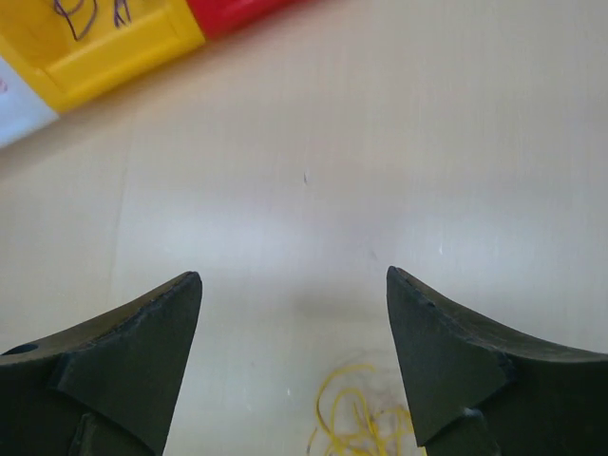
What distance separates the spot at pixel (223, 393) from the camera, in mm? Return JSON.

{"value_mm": 250}

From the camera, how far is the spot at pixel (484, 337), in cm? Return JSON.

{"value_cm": 8.0}

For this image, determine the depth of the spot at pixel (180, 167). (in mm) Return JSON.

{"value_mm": 278}

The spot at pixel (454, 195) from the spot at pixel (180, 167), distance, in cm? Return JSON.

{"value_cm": 19.4}

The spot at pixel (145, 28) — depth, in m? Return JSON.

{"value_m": 0.246}

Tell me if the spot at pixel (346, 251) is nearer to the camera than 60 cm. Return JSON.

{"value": true}

